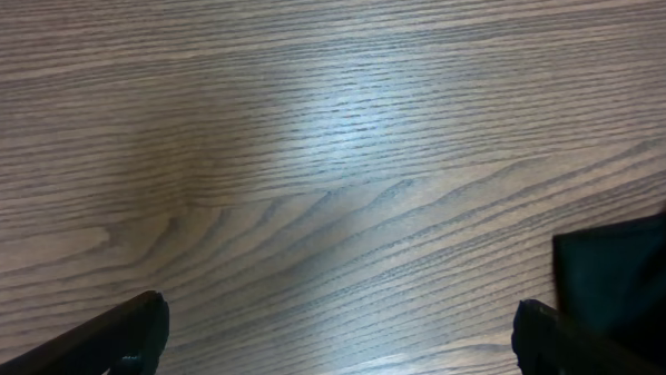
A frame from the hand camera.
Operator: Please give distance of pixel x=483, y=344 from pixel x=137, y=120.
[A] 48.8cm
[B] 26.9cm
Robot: [B]
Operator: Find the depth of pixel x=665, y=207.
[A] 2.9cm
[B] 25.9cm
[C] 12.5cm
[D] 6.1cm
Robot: [B]
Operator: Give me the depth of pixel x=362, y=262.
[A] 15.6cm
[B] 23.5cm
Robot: [B]
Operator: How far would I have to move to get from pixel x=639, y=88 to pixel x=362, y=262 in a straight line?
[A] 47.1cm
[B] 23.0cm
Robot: [B]
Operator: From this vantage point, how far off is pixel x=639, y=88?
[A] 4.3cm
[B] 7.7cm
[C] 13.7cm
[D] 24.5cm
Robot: [D]
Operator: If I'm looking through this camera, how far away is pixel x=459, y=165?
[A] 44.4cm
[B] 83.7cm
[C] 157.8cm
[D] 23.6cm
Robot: [D]
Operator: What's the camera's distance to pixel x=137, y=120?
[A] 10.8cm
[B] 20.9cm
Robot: [B]
